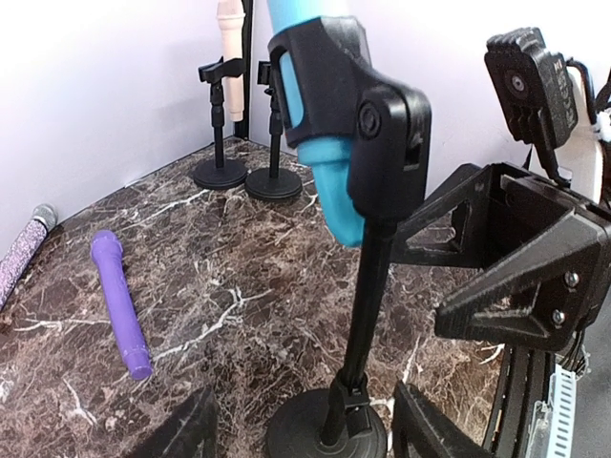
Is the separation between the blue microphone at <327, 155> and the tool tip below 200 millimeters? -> yes
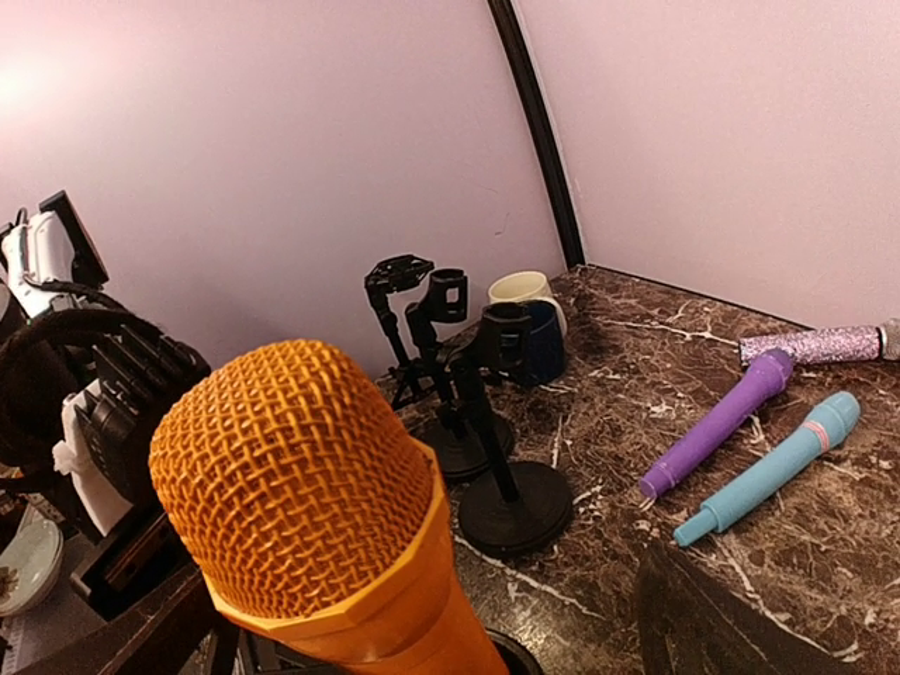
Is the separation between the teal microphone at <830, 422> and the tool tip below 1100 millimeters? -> yes
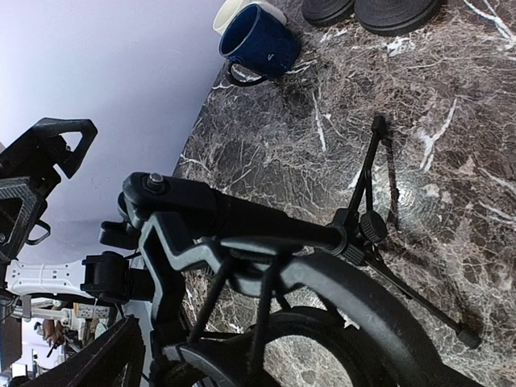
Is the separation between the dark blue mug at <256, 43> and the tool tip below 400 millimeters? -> yes
